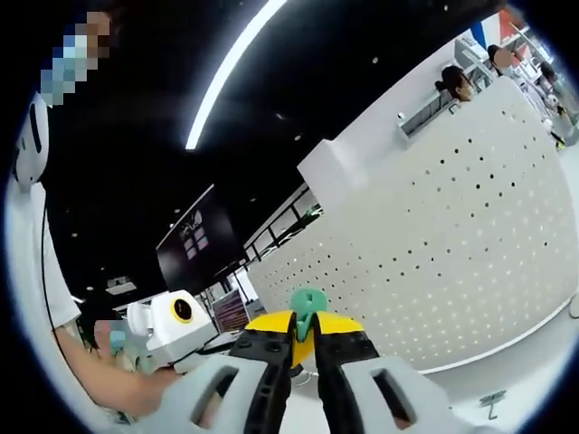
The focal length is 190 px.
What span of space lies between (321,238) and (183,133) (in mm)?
2237

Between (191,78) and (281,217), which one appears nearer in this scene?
(191,78)

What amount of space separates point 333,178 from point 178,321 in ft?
9.443

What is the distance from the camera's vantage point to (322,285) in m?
0.346

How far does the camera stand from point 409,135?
2089mm

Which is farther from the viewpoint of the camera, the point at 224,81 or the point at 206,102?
the point at 206,102

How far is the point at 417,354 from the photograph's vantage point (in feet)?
0.765

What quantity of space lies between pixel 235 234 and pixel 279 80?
6.491ft

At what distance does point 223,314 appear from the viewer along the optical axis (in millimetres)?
805

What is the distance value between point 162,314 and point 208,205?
661mm

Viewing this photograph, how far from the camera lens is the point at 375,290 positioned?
0.277 metres

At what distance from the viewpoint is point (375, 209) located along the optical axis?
10.09 inches

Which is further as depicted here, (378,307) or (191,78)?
(191,78)

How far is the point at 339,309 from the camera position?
0.329m

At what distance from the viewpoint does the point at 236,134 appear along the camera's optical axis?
218.2 cm

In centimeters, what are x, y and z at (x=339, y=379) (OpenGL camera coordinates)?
(1.4, -5.6, -5.0)

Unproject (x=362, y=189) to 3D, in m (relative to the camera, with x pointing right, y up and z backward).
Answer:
(0.089, 0.047, -0.265)

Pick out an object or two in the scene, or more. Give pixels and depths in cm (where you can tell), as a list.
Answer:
- upright white pegboard panel [434, 244]: 20.9 cm
- white tabletop [534, 362]
